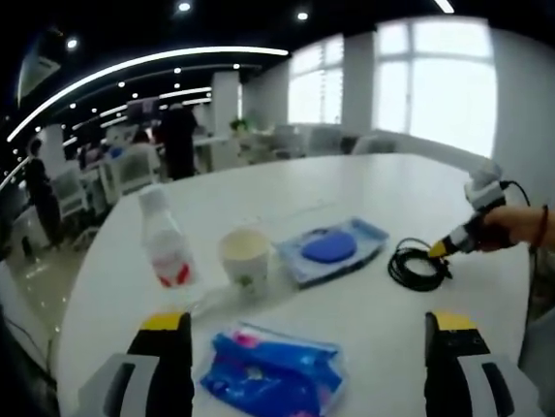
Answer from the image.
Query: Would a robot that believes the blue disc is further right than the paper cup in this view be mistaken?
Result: no
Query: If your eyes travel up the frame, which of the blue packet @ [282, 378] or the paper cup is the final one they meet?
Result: the paper cup
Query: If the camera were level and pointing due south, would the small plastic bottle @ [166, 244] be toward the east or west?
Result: east
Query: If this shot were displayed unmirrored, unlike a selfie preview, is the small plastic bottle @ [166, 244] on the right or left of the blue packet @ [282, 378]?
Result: left
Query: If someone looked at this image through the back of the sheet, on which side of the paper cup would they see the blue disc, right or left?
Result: left
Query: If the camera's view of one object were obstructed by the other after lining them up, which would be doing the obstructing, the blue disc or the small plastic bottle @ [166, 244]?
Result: the small plastic bottle
